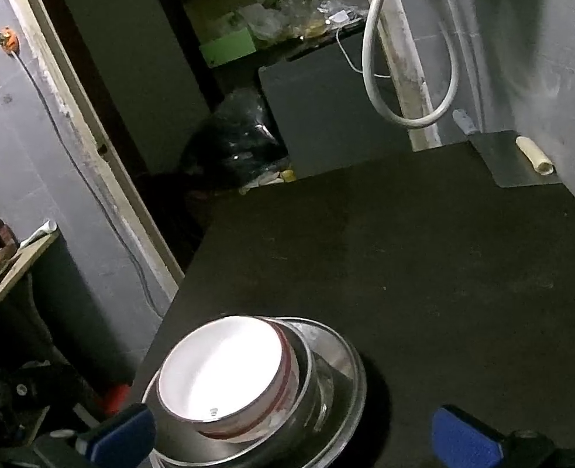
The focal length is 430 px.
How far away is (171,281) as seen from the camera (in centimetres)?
113.4

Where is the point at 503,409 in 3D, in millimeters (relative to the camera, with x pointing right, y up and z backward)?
(137, -107, -233)

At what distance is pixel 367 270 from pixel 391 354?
116 millimetres

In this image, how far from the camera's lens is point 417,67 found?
77.0 cm

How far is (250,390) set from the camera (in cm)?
23.4

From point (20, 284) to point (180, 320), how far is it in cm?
82.0

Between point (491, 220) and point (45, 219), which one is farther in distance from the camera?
point (45, 219)

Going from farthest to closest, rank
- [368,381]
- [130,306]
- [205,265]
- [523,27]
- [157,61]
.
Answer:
[157,61], [130,306], [205,265], [523,27], [368,381]

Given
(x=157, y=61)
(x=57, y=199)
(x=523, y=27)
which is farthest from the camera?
(x=157, y=61)

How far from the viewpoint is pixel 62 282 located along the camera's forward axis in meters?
1.15

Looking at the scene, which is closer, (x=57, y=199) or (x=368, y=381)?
(x=368, y=381)

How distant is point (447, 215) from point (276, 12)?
1.70m

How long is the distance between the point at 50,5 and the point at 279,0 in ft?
3.95

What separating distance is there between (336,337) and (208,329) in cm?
9.0

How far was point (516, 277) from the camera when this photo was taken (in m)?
0.33

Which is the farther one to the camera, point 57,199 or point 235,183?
point 235,183

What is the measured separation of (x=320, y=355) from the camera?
11.76 inches

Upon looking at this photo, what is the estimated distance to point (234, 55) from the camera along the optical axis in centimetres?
184.9

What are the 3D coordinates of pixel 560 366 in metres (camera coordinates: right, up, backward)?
(0.184, -0.083, -0.239)

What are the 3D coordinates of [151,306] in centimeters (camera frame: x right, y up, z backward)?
(-38.5, -19.5, -117.1)

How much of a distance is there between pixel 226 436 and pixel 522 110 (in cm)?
53.3

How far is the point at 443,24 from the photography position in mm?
664

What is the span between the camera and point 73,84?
2.946ft
